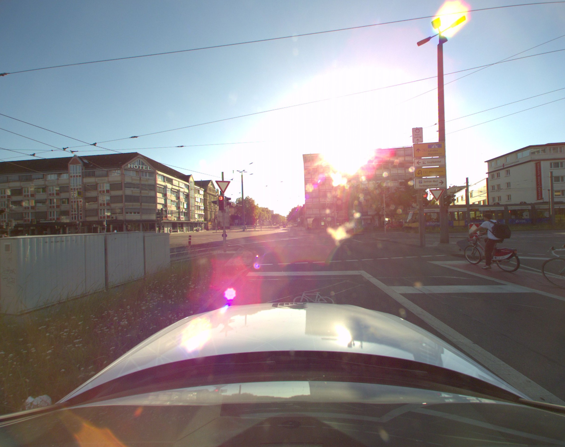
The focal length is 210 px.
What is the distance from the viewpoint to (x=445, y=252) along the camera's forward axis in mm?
9950

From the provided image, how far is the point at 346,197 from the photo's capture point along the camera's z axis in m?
48.5

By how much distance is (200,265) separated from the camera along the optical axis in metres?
5.32

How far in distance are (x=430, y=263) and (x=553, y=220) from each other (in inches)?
1186

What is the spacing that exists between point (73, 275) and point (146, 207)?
58.0m

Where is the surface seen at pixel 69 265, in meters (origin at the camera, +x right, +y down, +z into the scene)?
(-3.65, 0.71, 3.56)

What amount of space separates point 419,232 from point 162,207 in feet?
194

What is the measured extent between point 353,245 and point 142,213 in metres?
55.0

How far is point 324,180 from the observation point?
5485cm

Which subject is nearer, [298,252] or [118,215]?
[298,252]

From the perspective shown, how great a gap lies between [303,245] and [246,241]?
6.78 m

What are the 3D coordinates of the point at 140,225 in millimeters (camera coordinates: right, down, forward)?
(-35842, 876, 51989)

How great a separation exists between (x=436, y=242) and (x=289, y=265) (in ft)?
40.4

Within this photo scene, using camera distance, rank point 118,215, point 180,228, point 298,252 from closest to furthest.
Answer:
point 298,252 < point 118,215 < point 180,228

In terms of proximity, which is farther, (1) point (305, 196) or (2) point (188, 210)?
(2) point (188, 210)

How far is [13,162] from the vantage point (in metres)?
59.8

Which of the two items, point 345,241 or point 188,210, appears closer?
point 345,241

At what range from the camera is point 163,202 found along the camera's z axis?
5701 centimetres

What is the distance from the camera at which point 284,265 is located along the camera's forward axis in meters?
7.79

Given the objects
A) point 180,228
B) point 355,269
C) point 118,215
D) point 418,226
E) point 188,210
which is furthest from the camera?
point 188,210

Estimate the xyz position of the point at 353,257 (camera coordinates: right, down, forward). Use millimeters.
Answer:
(2935, 1532, 9310)

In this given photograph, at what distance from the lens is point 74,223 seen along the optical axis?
50020 mm

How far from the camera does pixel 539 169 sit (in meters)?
41.9
